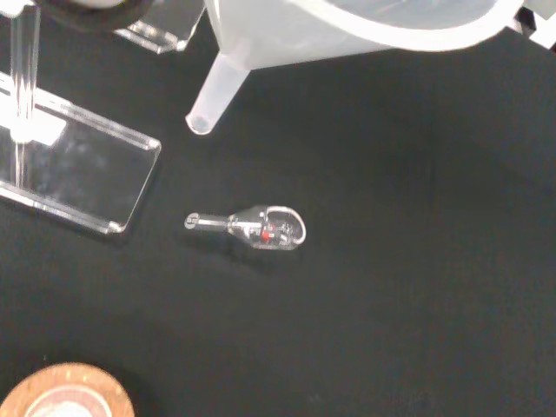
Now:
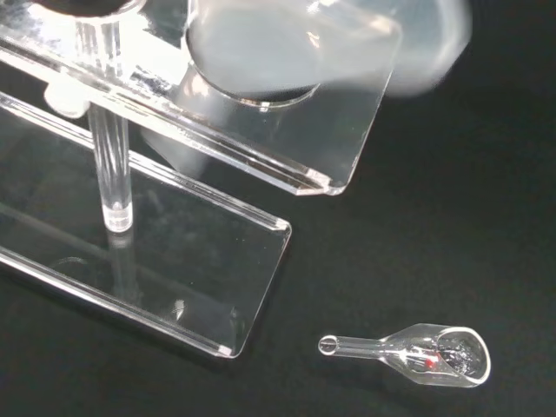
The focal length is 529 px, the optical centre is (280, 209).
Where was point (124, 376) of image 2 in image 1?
[34, 242]
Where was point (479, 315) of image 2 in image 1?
[299, 207]
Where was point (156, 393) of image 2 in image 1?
[60, 254]
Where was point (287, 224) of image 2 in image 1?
[157, 143]
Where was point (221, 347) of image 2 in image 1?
[110, 224]
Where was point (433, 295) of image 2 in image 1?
[267, 194]
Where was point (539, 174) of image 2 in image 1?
[340, 120]
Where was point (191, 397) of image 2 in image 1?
[88, 256]
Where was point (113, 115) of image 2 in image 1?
[29, 27]
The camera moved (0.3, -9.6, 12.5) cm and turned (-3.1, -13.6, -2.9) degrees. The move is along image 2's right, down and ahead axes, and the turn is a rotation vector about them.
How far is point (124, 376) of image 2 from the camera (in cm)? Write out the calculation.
In image 1: (34, 242)
Lens distortion: small
With the camera's turn undone = (34, 242) rotated by (3.1, 13.6, 2.9) degrees = (174, 203)
Shift in y = 203 - 376 = -173 px
Pixels from centre = 203 - 209 = -6 px
Depth = (focal length * move down - pixels from centre * move ahead) / shift = (529 * (-9.6) - (-6) * 12.5) / (-173) = (-5078.4 - (-75)) / (-173) = -5003.4 / (-173) = 28.9 cm
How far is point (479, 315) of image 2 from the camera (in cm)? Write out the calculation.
In image 1: (299, 207)
Lens distortion: small
With the camera's turn undone = (299, 207) rotated by (3.1, 13.6, 2.9) degrees = (429, 182)
Shift in y = 182 - 315 = -133 px
Pixels from centre = 182 - 209 = -27 px
Depth = (focal length * move down - pixels from centre * move ahead) / shift = (529 * (-9.6) - (-27) * 12.5) / (-133) = (-5078.4 - (-337.5)) / (-133) = -4740.9 / (-133) = 35.6 cm
